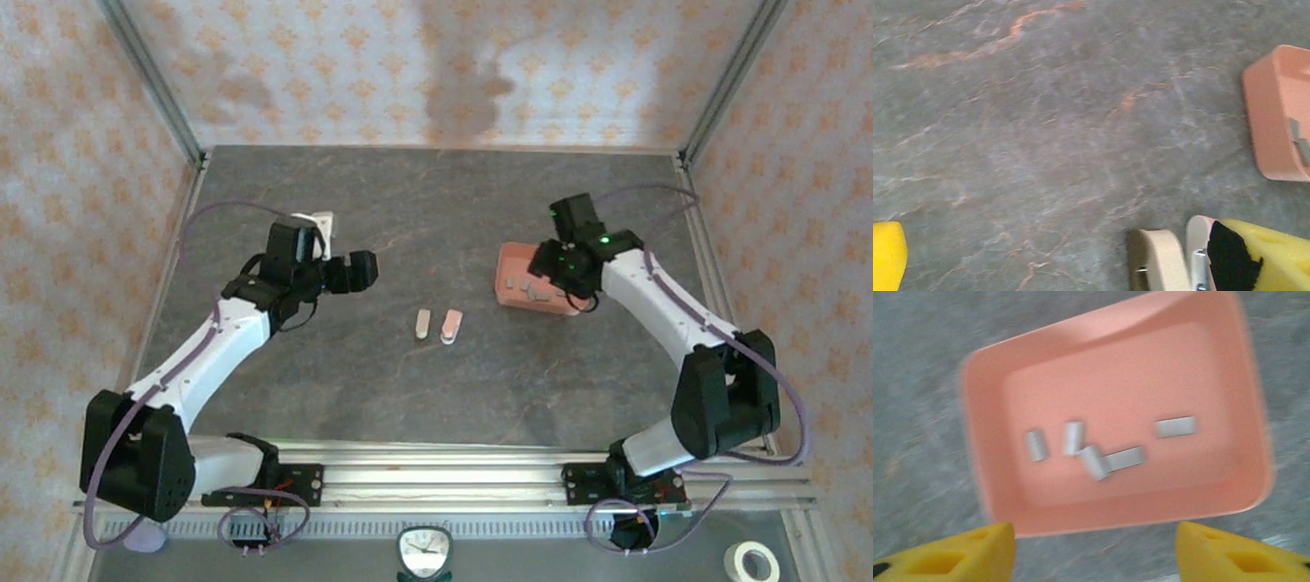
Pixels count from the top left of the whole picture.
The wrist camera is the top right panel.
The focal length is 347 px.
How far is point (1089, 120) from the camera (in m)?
0.28
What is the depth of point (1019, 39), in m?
0.28
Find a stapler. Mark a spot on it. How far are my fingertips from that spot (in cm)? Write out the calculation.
Where the fingertips would meet: pixel (1055, 238), depth ≈ 9.4 cm
Stapler: pixel (1161, 277), depth ≈ 22.6 cm
Forward = object depth − fingertip depth = 22.6 − 9.4 = 13.2 cm
Right of the fingertips ≈ 7.1 cm
Down from the fingertips ≈ 7.5 cm
Straight-line distance = √(forward² + right² + down²) = √(13.2² + 7.1² + 7.5²) = 16.8 cm
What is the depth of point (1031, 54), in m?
0.28
